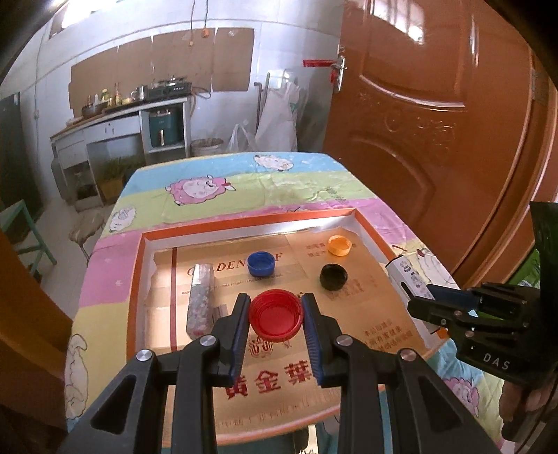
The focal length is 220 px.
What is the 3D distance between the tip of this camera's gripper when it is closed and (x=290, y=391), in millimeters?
92

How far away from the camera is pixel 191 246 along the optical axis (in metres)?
0.26

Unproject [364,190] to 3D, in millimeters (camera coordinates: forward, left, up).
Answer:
(436, -194, 118)

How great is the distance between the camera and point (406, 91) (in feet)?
1.50

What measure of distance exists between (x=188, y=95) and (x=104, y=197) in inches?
41.40

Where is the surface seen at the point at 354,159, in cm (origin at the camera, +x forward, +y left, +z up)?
(80.6, -32.5, 35.2)

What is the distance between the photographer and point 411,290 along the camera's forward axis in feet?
0.50

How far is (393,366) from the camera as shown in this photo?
0.06 meters

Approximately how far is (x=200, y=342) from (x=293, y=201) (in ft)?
1.02

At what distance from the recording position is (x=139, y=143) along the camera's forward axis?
4.497ft

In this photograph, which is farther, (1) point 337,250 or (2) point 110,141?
(2) point 110,141

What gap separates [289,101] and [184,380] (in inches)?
56.80

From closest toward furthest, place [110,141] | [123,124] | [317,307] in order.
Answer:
[317,307] → [123,124] → [110,141]

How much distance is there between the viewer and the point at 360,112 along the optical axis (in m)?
0.69

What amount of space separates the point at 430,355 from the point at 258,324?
0.586 ft

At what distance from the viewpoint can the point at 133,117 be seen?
1.01 metres

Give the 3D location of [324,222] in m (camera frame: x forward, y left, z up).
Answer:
(0.301, -0.068, 0.030)

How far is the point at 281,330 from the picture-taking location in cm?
11.0

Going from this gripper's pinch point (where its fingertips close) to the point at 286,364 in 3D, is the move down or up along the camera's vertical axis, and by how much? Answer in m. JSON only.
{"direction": "down", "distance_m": 0.070}

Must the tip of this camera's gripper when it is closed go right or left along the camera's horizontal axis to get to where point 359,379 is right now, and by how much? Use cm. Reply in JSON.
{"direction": "right", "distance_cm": 2.7}

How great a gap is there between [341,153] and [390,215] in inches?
24.25

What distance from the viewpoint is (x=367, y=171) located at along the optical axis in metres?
0.75

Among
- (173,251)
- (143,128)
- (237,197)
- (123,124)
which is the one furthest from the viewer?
(143,128)

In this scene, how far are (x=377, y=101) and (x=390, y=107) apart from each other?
0.07 meters

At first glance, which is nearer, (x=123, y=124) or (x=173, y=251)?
(x=173, y=251)

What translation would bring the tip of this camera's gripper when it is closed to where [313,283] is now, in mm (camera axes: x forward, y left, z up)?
(102, -40, -8)
